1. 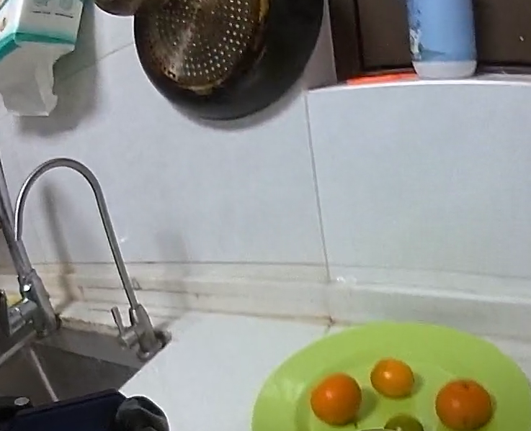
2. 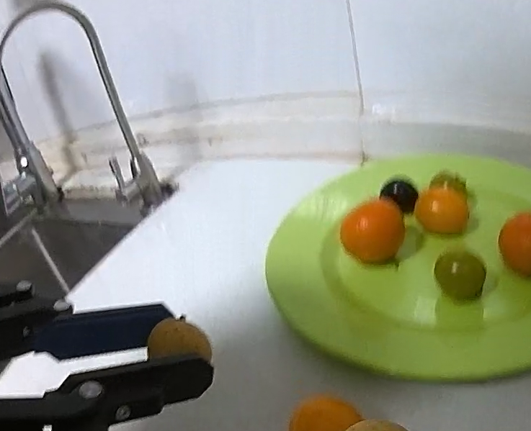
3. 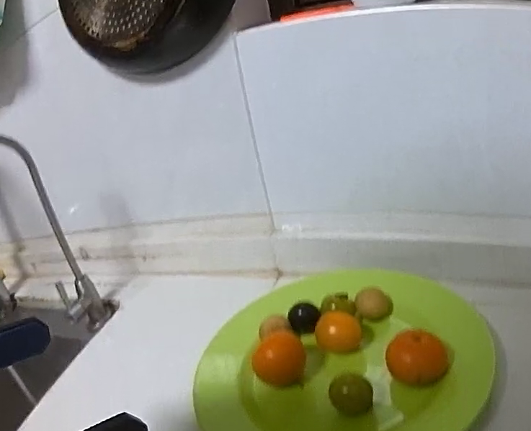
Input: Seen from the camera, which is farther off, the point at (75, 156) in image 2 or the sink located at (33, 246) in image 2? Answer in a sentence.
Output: Depth comparison of the point at (75, 156) in image 2 and the sink located at (33, 246) in image 2: the farther is the point at (75, 156) in image 2.
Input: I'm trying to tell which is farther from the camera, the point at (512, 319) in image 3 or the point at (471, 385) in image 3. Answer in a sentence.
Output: Comparing how far the point at (512, 319) in image 3 and the point at (471, 385) in image 3 are from the camera, the farther is the point at (512, 319) in image 3.
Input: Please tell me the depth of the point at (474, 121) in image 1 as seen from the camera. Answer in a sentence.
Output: The depth of the point at (474, 121) in image 1 is 34.4 cm.
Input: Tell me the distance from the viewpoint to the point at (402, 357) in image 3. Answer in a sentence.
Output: The distance from the camera to the point at (402, 357) in image 3 is 26.1 cm.
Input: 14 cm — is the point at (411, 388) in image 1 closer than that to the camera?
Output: No.
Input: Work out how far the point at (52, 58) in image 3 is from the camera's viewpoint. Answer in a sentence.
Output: The z-distance from the camera to the point at (52, 58) in image 3 is 47.9 cm.
